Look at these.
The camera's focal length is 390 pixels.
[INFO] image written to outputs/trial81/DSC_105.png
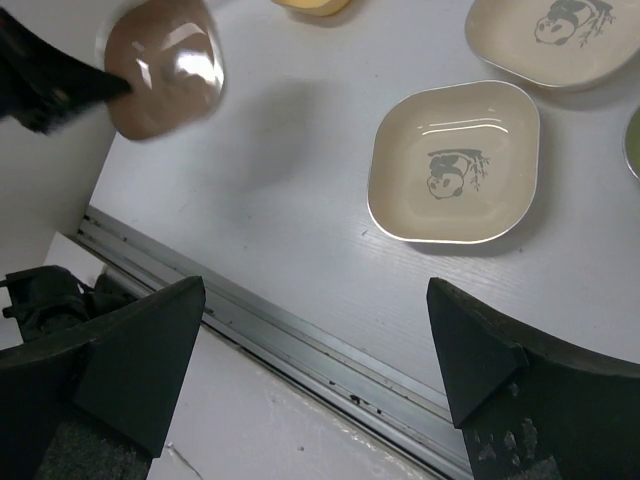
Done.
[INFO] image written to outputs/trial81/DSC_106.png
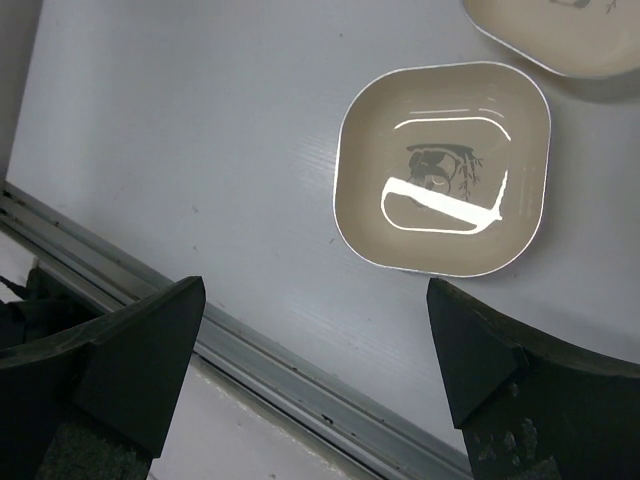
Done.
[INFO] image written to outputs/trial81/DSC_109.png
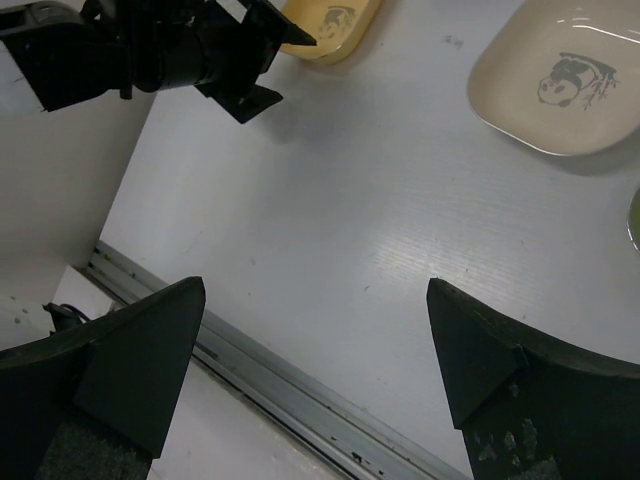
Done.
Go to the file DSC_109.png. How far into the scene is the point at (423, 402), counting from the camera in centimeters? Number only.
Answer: 34.2
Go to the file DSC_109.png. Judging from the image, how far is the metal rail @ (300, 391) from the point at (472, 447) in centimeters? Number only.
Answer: 33.9
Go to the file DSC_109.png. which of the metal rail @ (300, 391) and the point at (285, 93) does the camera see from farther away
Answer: point at (285, 93)
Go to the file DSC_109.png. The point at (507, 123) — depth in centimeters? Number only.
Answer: 35.9
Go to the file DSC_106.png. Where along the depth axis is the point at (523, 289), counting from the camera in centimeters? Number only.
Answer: 27.1
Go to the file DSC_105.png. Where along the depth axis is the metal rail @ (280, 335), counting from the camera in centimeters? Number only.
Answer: 43.2
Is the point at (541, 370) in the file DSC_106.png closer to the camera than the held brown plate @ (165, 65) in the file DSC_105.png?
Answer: Yep
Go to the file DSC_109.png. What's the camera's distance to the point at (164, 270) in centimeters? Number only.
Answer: 58.9
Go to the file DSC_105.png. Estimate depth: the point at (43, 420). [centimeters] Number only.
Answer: 6.7
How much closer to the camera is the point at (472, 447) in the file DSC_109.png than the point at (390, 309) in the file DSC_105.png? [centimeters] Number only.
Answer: 26.9
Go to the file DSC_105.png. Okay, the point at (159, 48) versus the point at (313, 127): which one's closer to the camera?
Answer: point at (159, 48)
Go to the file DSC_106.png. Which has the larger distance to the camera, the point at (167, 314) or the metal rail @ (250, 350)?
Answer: metal rail @ (250, 350)
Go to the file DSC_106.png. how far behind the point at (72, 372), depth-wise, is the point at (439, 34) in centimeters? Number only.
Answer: 22.8
